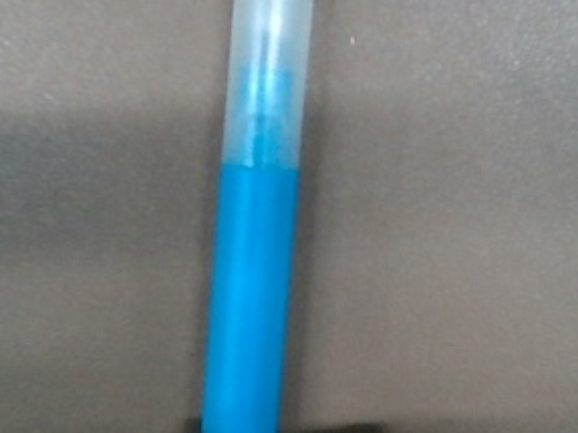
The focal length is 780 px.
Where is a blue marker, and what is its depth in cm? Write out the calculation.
Position in the image: (272, 13)
Edge pixels: (209, 304), (284, 310)
Size in the image = √((284 - 209)² + (310 - 304)²) = 75 px
True size ≈ 1.4 cm
Depth = focal length × true size / size in the image = 780 × 1.4 / 75 = 14.6 cm
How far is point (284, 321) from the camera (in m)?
0.149
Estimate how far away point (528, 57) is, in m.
0.152
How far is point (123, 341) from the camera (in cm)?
16.3
